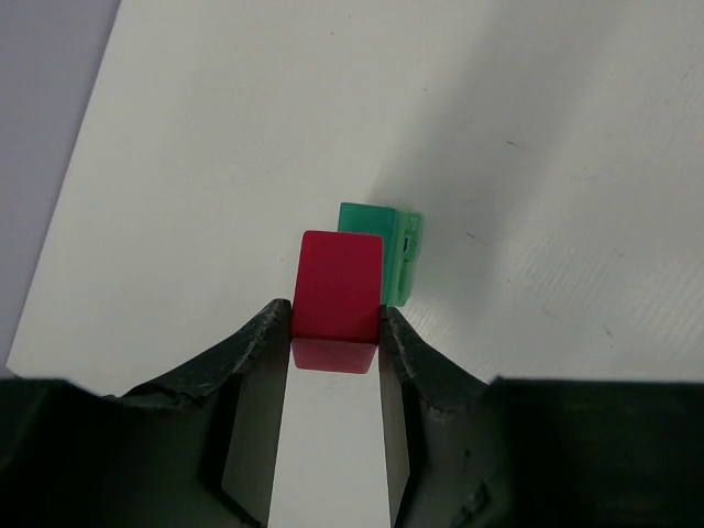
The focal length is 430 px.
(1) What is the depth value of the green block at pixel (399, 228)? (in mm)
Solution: 242
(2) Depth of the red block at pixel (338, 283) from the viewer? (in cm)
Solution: 14.9
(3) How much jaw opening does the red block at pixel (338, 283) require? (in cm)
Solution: 2.9
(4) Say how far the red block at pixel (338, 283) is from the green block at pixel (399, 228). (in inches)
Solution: 4.0
